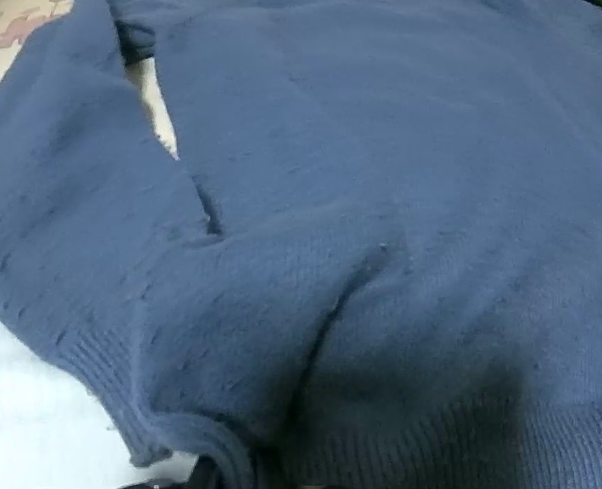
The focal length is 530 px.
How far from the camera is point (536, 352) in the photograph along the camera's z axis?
0.177m

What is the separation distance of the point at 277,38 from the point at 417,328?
220 mm

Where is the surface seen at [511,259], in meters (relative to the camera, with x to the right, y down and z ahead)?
(0.090, 0.004, 0.213)

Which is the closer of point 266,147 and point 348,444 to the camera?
point 348,444

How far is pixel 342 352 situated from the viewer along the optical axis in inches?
6.73

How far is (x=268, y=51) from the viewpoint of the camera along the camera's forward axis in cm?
30.3

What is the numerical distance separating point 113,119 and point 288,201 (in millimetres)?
96

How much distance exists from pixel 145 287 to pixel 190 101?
0.129 meters

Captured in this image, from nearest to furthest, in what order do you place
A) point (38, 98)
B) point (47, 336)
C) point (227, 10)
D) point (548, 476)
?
point (548, 476) < point (47, 336) < point (38, 98) < point (227, 10)

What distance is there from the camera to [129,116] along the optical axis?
244 mm

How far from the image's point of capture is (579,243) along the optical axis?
0.740ft

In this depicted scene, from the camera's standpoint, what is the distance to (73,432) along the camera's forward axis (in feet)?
0.519

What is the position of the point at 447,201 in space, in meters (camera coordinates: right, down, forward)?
(0.066, -0.020, 0.232)

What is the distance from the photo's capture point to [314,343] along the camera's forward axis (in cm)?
16.9

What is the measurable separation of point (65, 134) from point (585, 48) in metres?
0.399

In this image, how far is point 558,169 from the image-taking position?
0.262m

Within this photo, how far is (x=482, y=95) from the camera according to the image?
0.300 meters

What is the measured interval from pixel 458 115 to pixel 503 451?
0.625ft

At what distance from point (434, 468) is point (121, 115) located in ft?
0.679

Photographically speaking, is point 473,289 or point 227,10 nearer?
point 473,289

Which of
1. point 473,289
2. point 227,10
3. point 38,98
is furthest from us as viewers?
point 227,10

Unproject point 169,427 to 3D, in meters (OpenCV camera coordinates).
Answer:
(-0.035, 0.049, 0.133)

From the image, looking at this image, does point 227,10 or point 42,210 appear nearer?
point 42,210
